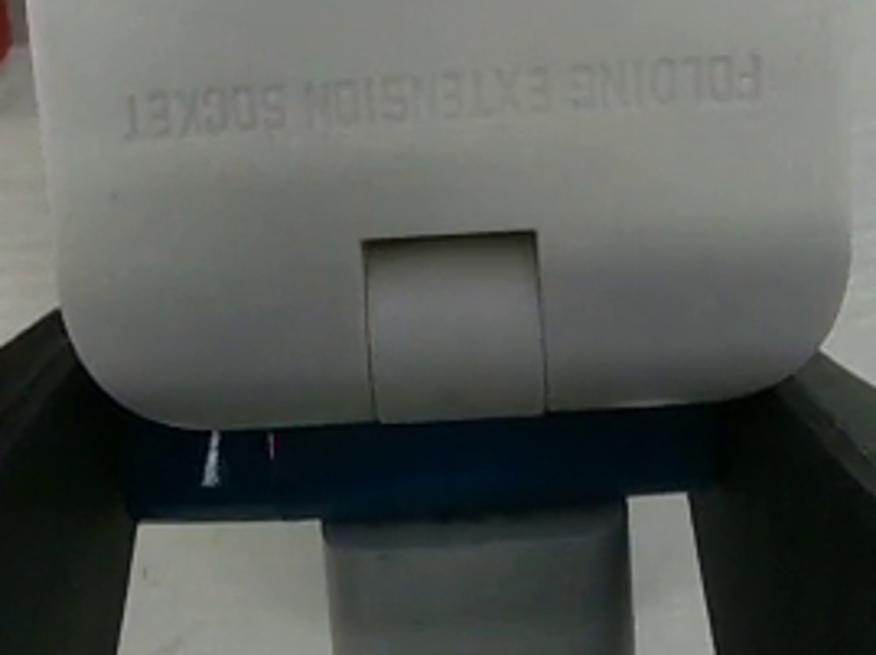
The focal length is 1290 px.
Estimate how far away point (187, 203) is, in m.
0.103
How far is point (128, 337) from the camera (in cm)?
10.5
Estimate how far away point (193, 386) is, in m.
0.105
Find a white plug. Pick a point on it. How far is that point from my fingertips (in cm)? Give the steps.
Where the fingertips would meet: at (417, 308), depth ≈ 14.9 cm
White plug: at (438, 34), depth ≈ 10.2 cm
Ahead = object depth - fingertip depth = 10.2 - 14.9 = -4.7 cm
Right of the fingertips ≈ 0.2 cm
Down from the fingertips ≈ -2.7 cm
Total distance = sqrt(ahead^2 + right^2 + down^2) = sqrt((-4.7)^2 + 0.2^2 + (-2.7)^2) = 5.4 cm
